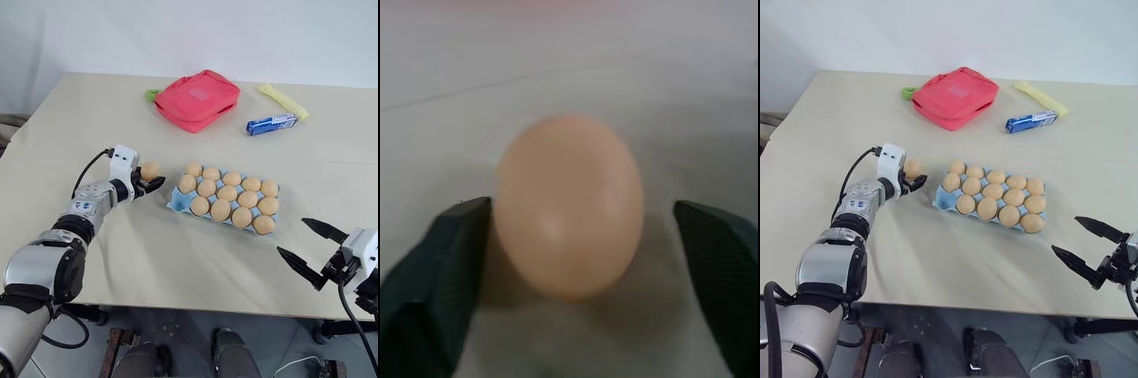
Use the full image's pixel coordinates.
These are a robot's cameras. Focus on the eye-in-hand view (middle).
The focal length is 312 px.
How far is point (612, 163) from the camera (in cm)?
7.8
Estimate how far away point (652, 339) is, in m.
0.077
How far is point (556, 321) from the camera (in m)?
0.080
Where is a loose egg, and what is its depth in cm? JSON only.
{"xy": [570, 205], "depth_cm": 7.1}
